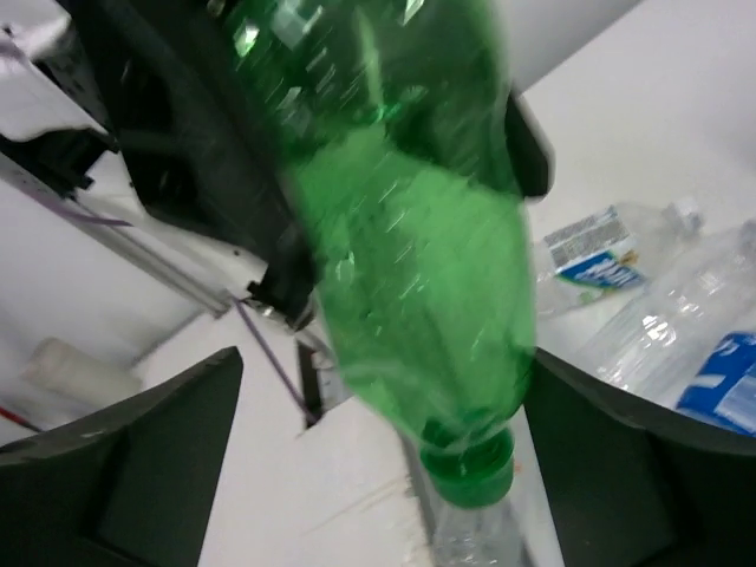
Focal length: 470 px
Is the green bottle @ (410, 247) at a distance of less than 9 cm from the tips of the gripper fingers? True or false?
True.
